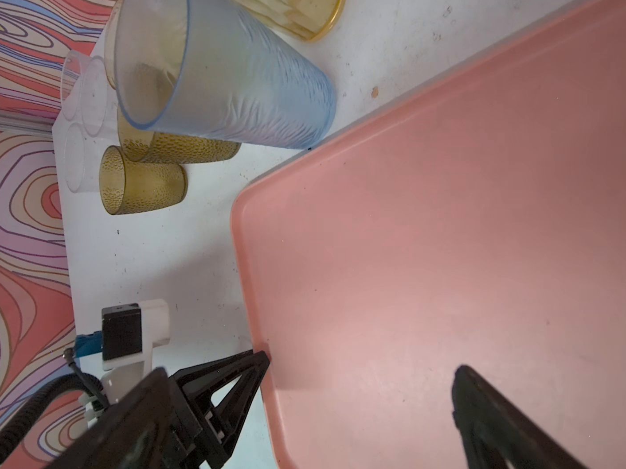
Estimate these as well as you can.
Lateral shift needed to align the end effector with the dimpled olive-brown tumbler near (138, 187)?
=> It comes to 19.0 centimetres left.
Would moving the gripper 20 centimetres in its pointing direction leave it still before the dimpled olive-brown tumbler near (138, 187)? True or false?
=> True.
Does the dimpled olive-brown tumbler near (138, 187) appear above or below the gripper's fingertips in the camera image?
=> In the camera image, the dimpled olive-brown tumbler near (138, 187) is above the gripper's fingertips.
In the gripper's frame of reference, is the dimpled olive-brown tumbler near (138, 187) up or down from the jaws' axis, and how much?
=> Shift 3.4 centimetres down.
